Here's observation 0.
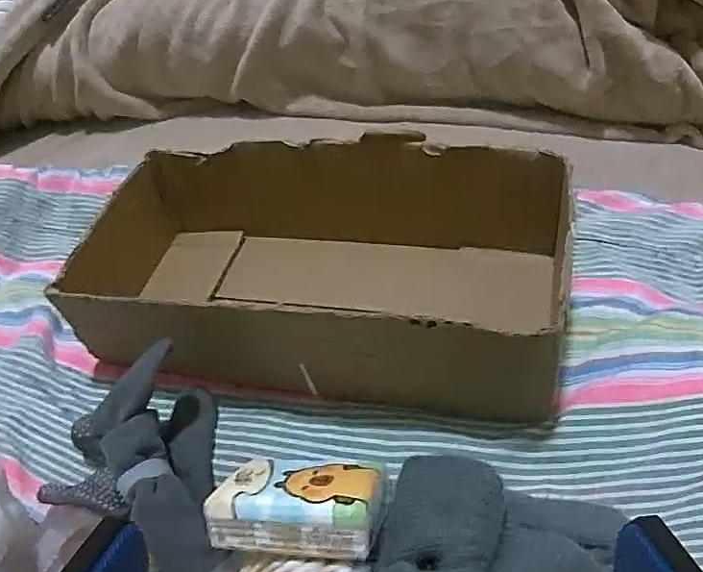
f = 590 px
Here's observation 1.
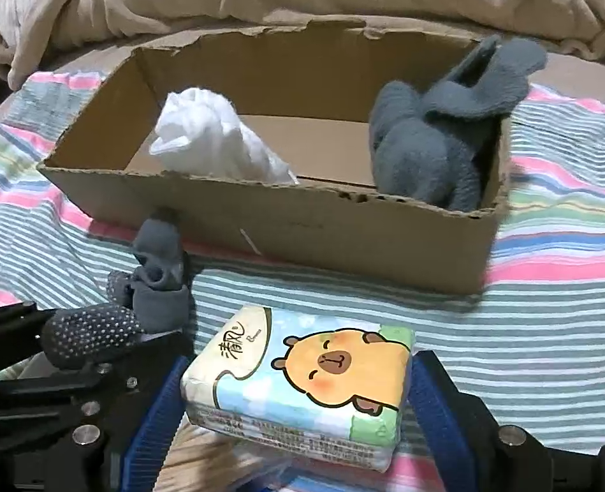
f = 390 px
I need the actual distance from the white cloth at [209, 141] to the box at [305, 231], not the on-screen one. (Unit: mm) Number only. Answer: 54
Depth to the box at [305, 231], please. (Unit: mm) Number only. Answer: 166
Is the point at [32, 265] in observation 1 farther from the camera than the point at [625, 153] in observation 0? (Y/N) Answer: N.
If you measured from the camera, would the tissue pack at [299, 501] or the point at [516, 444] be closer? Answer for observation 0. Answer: tissue pack at [299, 501]
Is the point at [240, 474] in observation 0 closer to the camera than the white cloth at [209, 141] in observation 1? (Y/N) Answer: N.
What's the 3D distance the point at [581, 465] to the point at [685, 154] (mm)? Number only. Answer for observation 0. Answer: 352
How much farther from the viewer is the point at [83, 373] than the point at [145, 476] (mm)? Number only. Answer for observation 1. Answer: 53
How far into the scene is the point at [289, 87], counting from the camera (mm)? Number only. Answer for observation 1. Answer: 247
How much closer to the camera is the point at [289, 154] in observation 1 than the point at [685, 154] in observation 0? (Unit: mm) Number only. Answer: 204
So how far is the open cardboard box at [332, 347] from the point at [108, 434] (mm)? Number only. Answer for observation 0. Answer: 107
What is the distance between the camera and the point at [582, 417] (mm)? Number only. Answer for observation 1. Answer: 123
